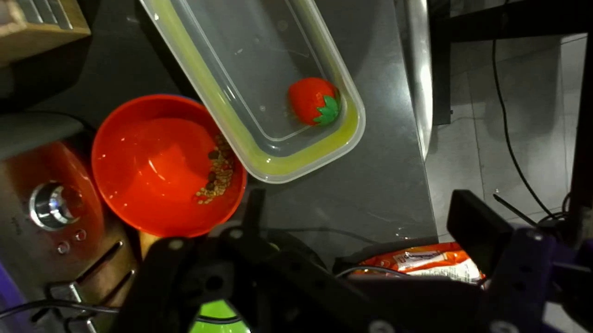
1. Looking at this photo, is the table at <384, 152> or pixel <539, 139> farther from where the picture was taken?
pixel <539, 139>
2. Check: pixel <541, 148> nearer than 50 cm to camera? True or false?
false
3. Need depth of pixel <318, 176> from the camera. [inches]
14.6 in
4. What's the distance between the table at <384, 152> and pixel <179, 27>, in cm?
23.4 cm
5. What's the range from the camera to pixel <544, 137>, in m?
1.227 m
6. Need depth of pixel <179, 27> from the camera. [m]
0.310 m
